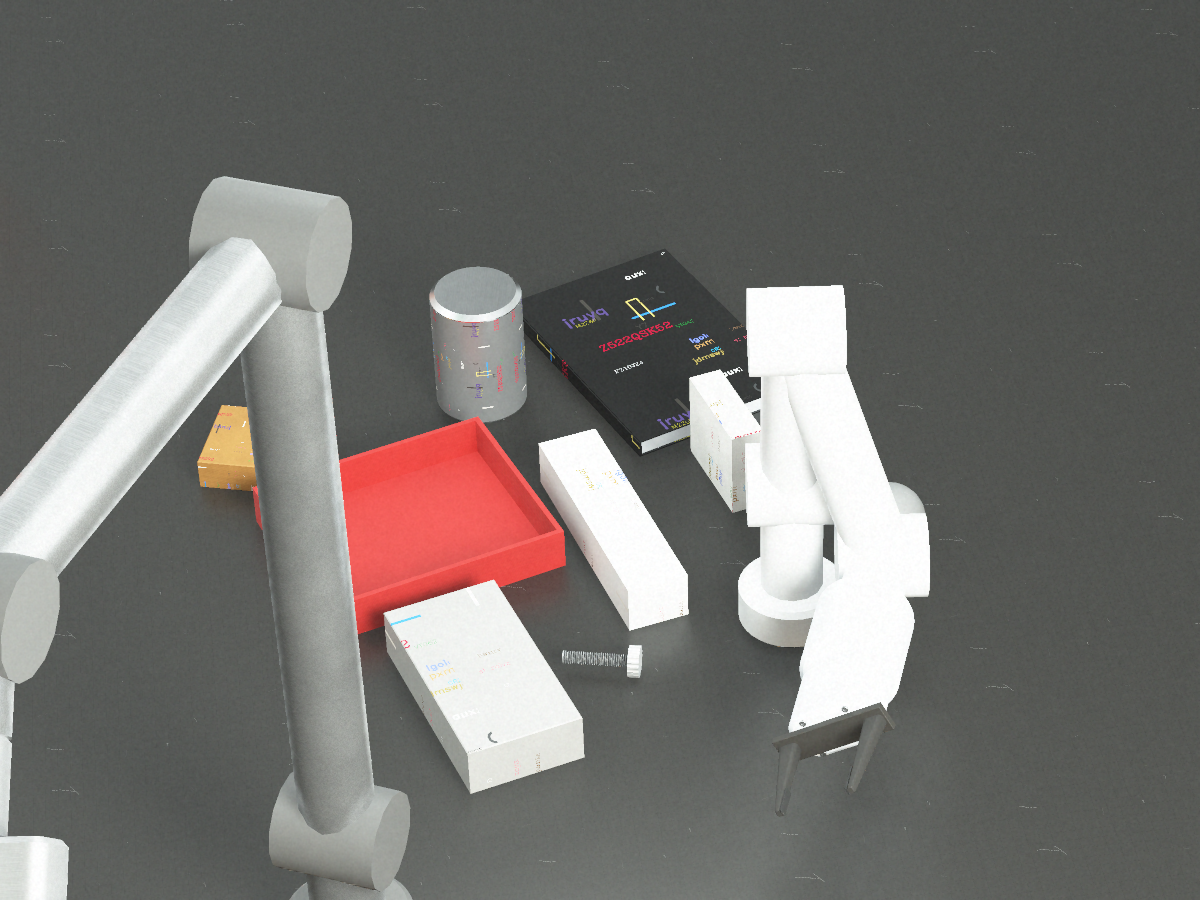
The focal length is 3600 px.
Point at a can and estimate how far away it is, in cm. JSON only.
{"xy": [478, 344], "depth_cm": 287.2}
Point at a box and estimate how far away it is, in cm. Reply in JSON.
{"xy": [613, 529], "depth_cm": 275.3}
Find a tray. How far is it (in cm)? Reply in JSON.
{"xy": [439, 520], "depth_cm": 282.7}
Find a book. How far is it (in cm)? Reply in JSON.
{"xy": [641, 345], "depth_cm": 297.9}
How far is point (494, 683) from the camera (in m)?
2.62
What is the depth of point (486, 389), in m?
2.90
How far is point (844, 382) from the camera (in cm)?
251.8
